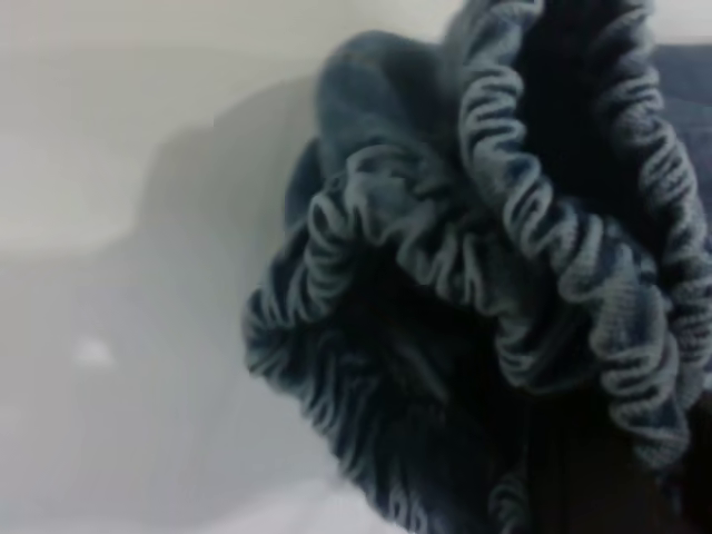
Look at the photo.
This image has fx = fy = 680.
How far is pixel (110, 215) from where the picture was taken? Give it in mm. -> 248 millimeters.
How far away does pixel (682, 473) sit from the point where this was shot? Give it in mm. -> 104 millimeters.
I want to know how far pixel (10, 381) is from the camera. Give it in mm. -> 231 millimeters.
